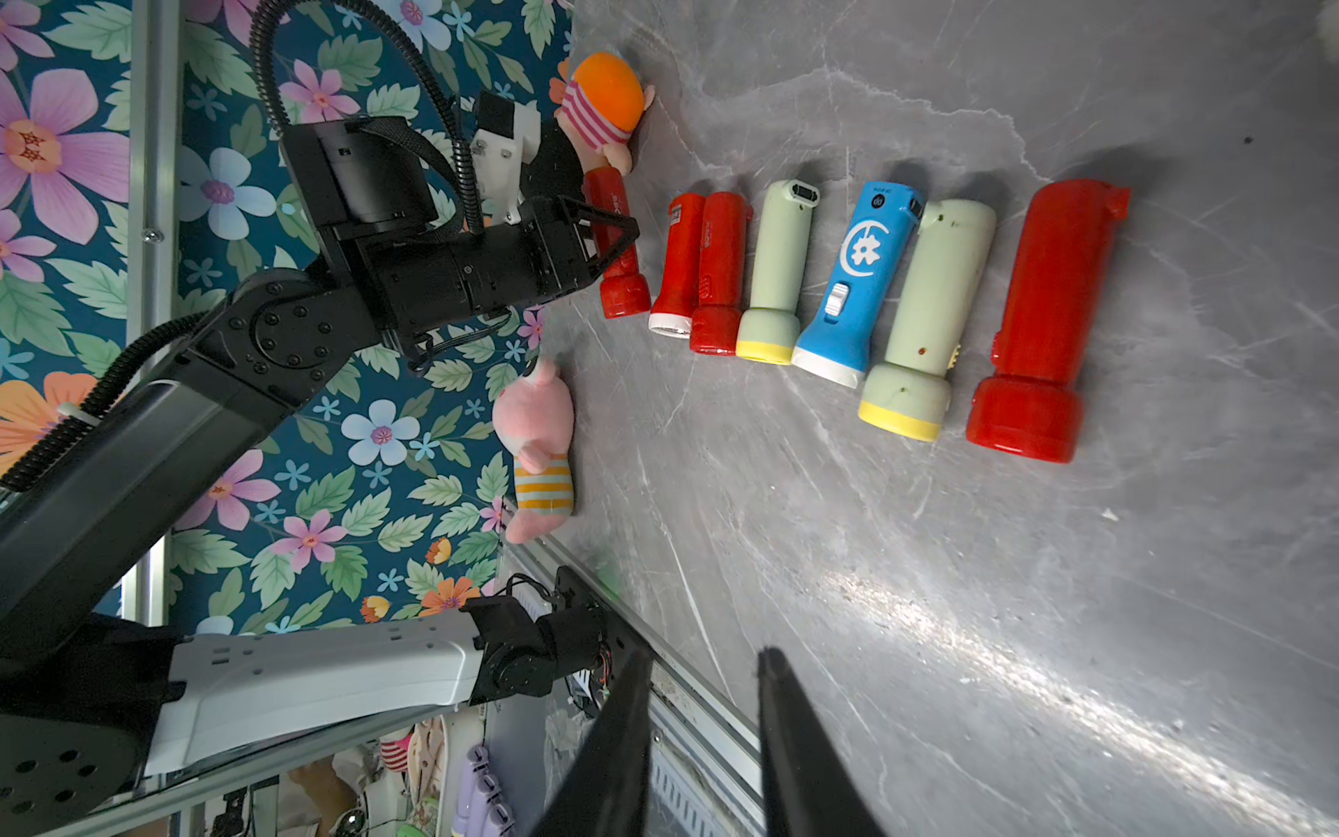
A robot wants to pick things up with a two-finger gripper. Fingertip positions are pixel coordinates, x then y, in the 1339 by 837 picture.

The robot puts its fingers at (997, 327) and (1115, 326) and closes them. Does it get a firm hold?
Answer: Yes

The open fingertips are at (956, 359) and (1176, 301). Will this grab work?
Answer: No

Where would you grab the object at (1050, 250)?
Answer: [[990, 322], [1126, 332]]

